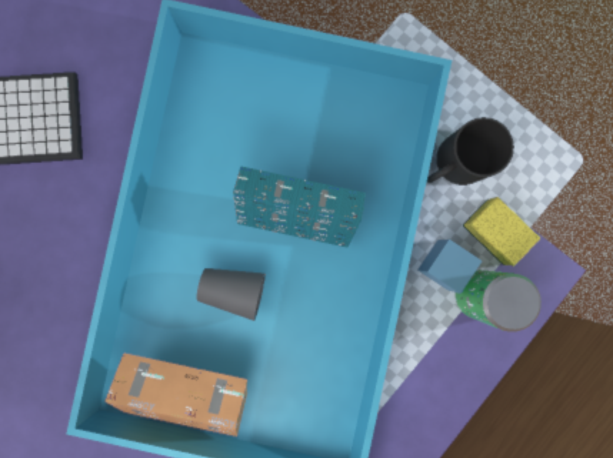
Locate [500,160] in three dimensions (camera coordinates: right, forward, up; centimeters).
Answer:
(27.2, 63.2, 9.5)

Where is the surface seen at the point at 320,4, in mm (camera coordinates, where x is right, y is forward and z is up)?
(45, 1464, 722)

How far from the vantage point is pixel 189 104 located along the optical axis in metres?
0.68

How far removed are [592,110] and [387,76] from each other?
1123 millimetres

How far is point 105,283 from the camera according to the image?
0.59 metres

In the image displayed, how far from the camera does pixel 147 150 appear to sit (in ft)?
2.10

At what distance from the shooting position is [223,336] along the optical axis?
66.1 cm

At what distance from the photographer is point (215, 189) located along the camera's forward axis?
671 millimetres

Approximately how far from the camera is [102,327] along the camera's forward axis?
60.4 centimetres

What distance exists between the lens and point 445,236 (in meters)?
0.68

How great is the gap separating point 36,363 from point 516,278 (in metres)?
0.69

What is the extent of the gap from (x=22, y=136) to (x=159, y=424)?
473mm

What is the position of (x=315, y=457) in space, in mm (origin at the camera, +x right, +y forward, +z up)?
(13, 650, -340)

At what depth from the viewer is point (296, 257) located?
0.67 m

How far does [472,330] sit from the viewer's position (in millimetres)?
671

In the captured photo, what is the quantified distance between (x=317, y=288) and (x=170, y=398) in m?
0.25
